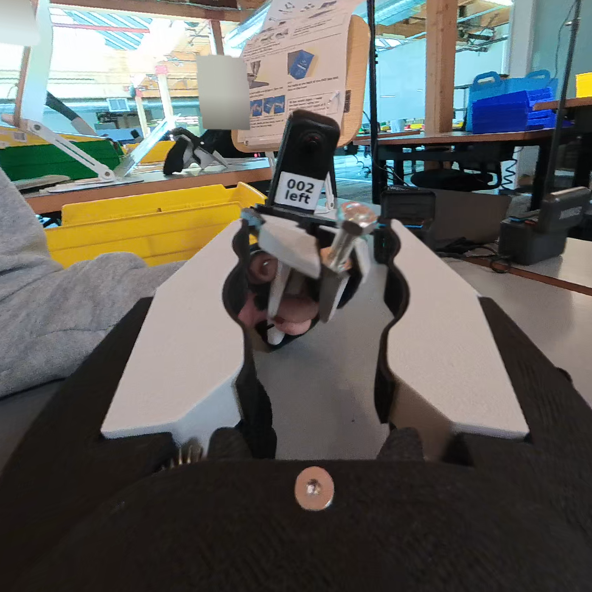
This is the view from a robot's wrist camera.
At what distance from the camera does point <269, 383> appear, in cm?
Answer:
Roughly 27.1cm.
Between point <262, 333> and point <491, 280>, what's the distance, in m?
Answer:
Roughly 0.268m.
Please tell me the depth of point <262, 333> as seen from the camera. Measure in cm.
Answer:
Roughly 29.7cm.
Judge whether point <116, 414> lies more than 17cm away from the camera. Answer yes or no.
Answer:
No.
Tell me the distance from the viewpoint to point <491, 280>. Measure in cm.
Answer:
Roughly 37.7cm.
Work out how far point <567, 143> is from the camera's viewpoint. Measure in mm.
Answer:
Roughly 1355mm.
